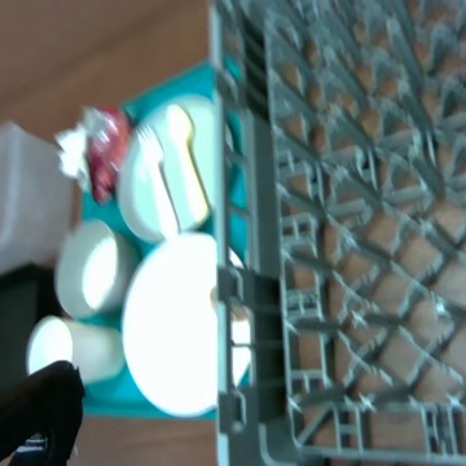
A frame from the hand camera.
- The white plate near (170, 319) sideways from the fingers: how far? Answer in cm.
- Left 12.5 cm.
- Teleop check — nudging the hand 60 cm forward, would it still be short of the white plate near (170, 319)? Answer yes or no.
- No.
